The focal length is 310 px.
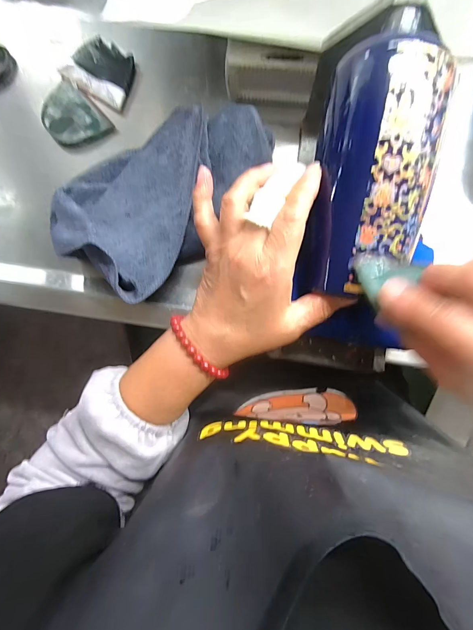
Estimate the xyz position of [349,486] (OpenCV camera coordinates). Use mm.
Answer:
(55, 84, 153)

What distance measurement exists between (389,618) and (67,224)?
1.148ft

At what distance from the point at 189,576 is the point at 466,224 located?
409mm

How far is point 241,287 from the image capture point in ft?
0.72

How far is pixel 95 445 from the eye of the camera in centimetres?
24.1

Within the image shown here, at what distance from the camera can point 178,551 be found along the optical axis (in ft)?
0.50

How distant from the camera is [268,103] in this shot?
1.125 feet

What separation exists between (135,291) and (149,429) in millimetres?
129

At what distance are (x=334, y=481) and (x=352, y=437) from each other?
0.09 meters

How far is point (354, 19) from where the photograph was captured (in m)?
0.23

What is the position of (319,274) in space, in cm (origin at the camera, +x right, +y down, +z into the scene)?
(6.3, -3.1, 23.8)

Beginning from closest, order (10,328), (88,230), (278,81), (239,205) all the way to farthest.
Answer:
1. (239,205)
2. (88,230)
3. (278,81)
4. (10,328)

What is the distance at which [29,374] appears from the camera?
94.0 centimetres

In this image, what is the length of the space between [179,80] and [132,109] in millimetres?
63

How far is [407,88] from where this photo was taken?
7.36 inches

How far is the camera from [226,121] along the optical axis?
282 mm

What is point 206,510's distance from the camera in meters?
0.17

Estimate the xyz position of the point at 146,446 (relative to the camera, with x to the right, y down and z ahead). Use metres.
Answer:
(-0.073, 0.107, 0.253)

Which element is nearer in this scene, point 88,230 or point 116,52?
point 88,230

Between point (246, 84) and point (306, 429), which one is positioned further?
point (246, 84)

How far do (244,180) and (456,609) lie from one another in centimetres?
24.6

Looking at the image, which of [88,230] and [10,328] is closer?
[88,230]

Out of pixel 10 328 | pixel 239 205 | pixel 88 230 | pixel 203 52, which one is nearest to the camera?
pixel 239 205
